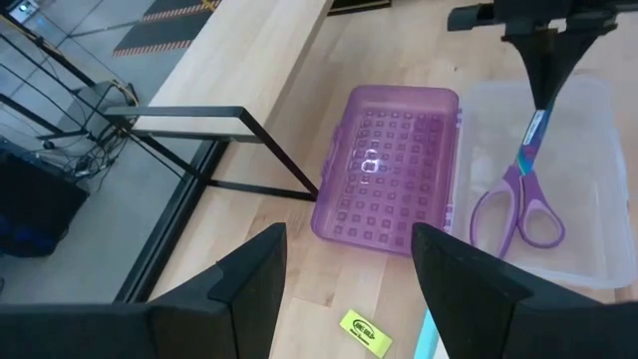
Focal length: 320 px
To increase the gap between the purple lid and the purple-handled scissors by moving only the purple lid, do I sweep it left or right in the image?
Answer: left
If the yellow eraser should be pushed away from the purple-handled scissors, do the fingers go on its right or left side in the camera image?
Answer: right
Suppose the image is mirrored top-to-bottom; is the yellow eraser then positioned lower in it than the purple-handled scissors?
Answer: no
